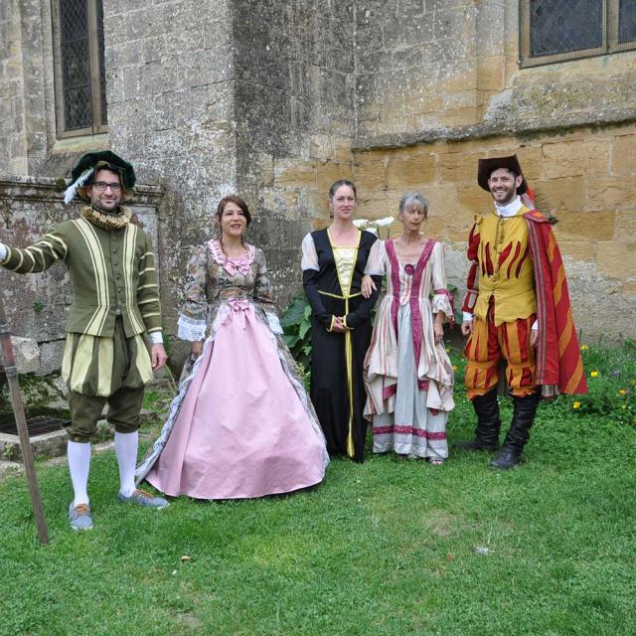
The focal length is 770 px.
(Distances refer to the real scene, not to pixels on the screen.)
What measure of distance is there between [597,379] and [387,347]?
6.06 ft

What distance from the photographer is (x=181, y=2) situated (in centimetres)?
657

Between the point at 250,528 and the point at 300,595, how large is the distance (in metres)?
0.75

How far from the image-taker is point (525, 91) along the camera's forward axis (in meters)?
6.92

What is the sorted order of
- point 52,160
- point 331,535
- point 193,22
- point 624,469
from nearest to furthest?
1. point 331,535
2. point 624,469
3. point 193,22
4. point 52,160

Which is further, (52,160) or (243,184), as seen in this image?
(52,160)

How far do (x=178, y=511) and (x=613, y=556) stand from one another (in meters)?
2.08

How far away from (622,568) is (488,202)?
434cm

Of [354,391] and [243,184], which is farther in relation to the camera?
[243,184]

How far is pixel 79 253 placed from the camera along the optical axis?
3.80m

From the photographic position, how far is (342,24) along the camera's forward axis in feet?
24.6

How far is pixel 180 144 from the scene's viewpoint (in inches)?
264

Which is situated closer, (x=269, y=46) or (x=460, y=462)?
(x=460, y=462)

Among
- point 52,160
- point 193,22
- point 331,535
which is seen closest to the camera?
point 331,535

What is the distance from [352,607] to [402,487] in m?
1.44

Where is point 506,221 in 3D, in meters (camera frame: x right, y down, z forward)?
(1.11, -0.57, 4.55)

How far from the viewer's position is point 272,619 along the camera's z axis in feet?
9.41

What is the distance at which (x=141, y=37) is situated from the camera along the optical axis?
683 centimetres

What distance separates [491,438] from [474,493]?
2.65ft

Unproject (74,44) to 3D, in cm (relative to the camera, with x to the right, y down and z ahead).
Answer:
(-281, -315, 888)

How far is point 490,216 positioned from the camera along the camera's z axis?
467 centimetres

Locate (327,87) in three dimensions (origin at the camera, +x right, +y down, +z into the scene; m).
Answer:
(0.09, -2.19, 7.33)

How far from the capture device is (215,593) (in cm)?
309
